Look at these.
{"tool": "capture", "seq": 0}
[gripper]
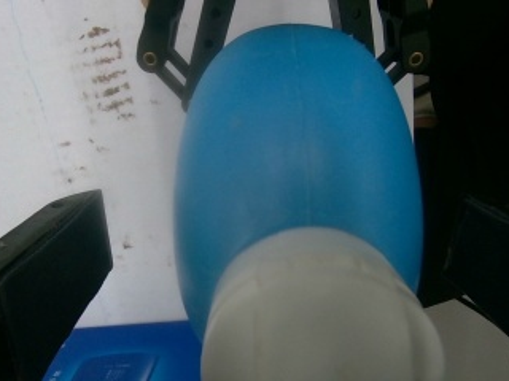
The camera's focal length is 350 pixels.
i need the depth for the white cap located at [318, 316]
approx. 7.0 cm

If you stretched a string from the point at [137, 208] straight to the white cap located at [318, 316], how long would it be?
approx. 26.1 cm

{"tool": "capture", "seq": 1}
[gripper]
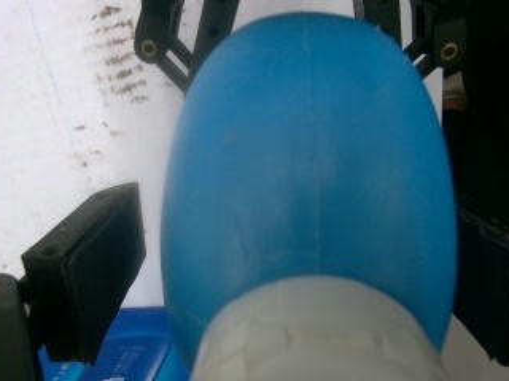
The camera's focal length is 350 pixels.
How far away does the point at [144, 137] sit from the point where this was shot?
approx. 28.6 cm

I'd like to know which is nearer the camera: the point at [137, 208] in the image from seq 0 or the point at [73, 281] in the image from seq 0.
the point at [73, 281] in the image from seq 0

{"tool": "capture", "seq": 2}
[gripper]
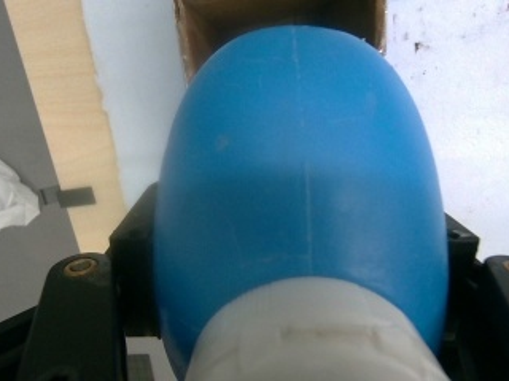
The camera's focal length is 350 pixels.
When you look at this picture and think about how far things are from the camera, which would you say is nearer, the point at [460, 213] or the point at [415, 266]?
the point at [415, 266]

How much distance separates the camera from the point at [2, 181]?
approx. 108.0 cm

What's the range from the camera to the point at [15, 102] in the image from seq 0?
approx. 27.8 cm

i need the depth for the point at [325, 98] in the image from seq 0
approx. 9.1 cm

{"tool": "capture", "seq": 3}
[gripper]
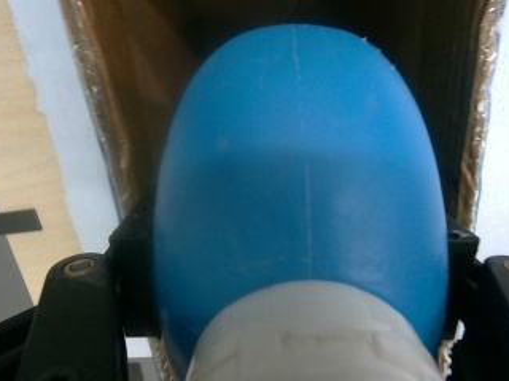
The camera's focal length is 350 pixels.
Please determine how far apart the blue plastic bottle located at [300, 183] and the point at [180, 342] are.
approx. 4.1 cm

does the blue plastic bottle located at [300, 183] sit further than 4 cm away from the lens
yes

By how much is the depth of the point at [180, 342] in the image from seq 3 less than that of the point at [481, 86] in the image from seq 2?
25.5 cm

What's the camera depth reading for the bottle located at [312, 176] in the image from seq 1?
approx. 6.4 cm

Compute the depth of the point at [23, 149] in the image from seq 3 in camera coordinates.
approx. 27.6 cm

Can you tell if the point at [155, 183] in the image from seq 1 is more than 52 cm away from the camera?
no

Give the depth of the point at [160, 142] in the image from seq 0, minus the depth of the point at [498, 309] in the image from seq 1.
21.0 cm

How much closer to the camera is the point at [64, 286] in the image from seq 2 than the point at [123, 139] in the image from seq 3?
2.9 cm

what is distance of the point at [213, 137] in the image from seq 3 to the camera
approx. 6.9 cm

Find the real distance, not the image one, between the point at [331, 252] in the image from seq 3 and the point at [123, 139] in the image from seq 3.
approx. 6.5 cm

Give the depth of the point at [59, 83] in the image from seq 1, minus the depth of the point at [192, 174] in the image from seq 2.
20.5 cm

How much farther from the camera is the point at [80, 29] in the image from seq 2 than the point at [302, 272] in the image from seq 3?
26.8 cm

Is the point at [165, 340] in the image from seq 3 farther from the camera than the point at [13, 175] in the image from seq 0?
no

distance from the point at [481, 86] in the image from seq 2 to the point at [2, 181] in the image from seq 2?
approx. 127.4 cm

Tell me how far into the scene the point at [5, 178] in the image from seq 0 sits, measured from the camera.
approx. 29.6 cm

